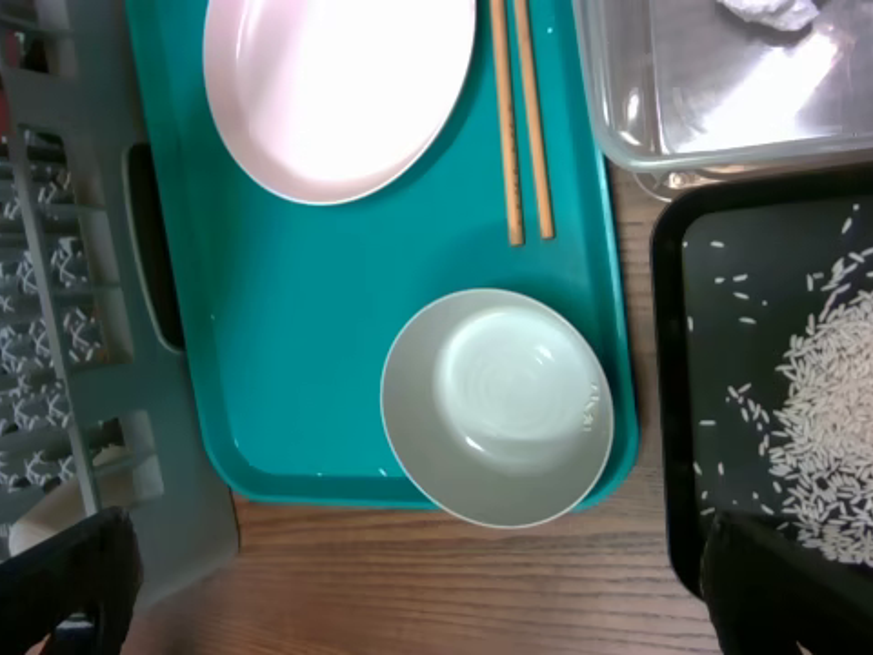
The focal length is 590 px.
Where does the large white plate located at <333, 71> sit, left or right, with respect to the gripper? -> left
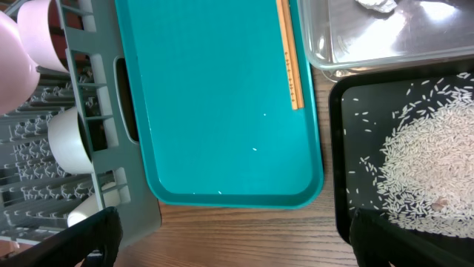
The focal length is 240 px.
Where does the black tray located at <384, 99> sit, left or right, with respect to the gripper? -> right
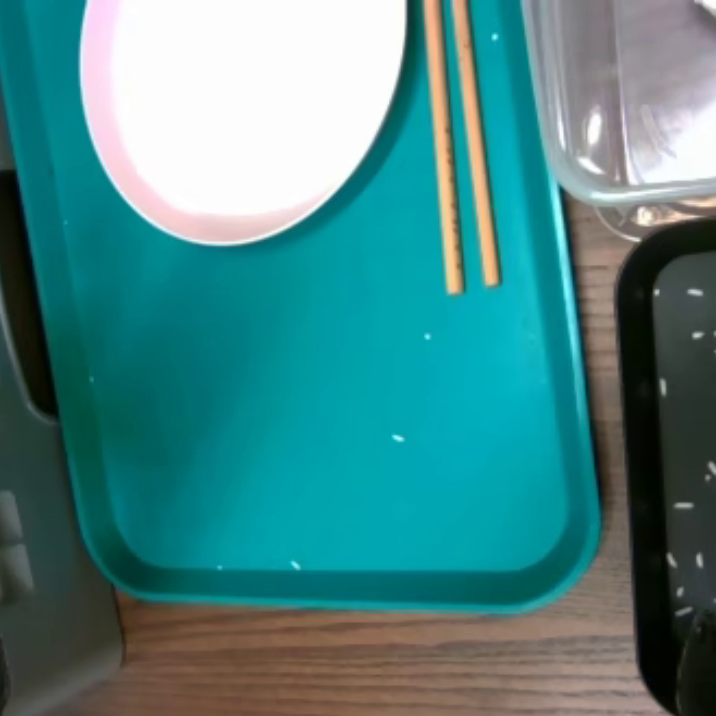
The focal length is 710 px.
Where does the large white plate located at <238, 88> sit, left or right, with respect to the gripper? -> left
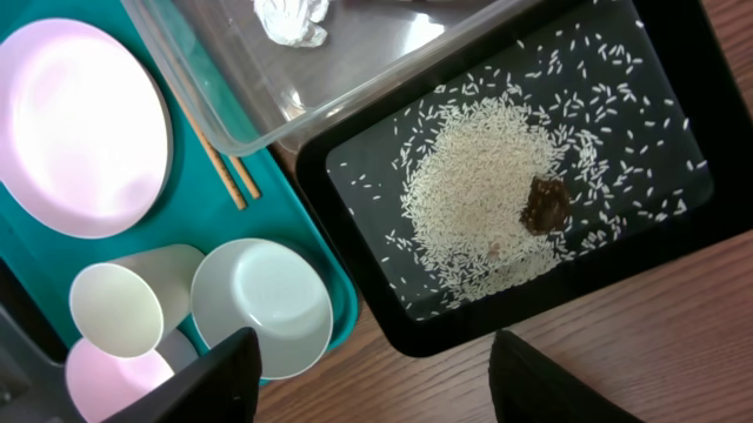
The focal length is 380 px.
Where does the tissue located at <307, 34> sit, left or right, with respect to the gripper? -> left
